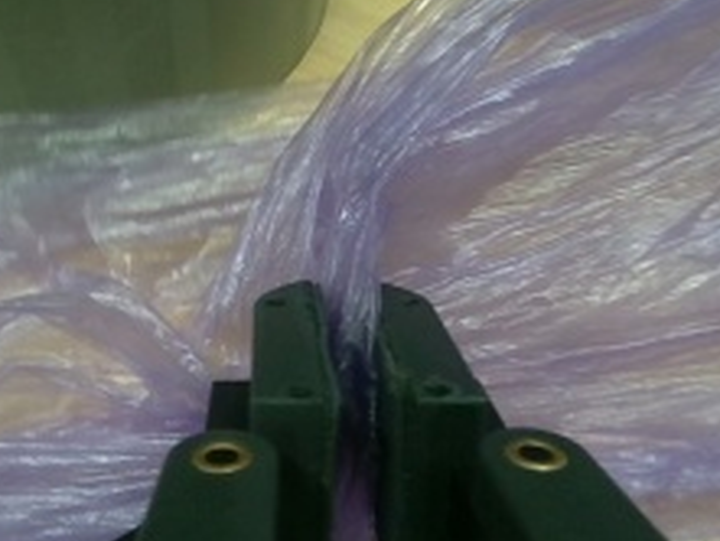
Question: Estimate depth: the surface at (656, 53).
Answer: Around 17.8 cm

Question: Is distance camera to the surface at (698, 115) smaller than 7 cm?
Answer: No

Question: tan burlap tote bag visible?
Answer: No

